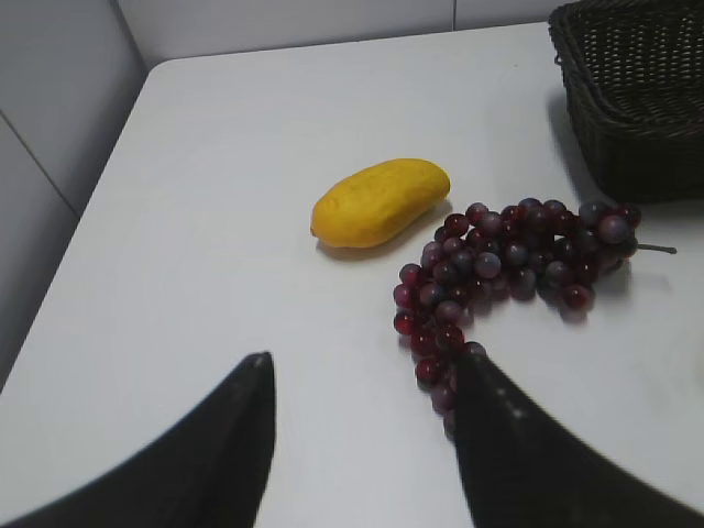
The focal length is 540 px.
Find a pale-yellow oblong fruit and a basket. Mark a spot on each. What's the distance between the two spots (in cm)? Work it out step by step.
Pale-yellow oblong fruit: pixel (375, 202), depth ≈ 44.9 cm
Basket: pixel (629, 54), depth ≈ 53.9 cm
Offset across the image ≈ 29.7 cm
Depth offset = 53.9 − 44.9 = 9.0 cm
Straight-line distance = √(offset across the image² + depth offset²) = √(29.7² + 9.0²) = 31.0 cm
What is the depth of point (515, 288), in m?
0.437
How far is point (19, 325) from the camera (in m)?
0.497
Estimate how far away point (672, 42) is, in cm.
53.5
